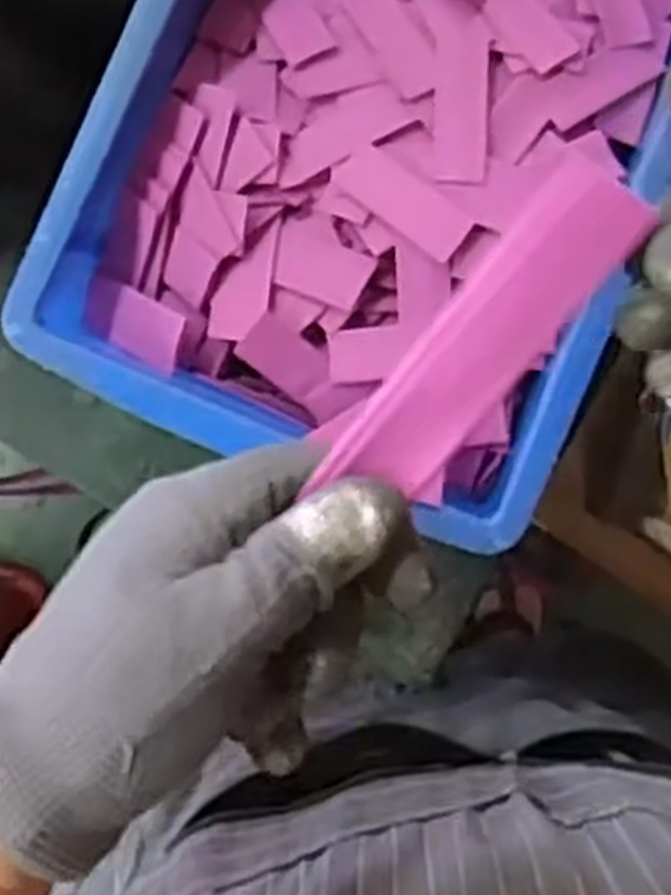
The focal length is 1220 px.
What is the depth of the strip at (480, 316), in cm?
30.5
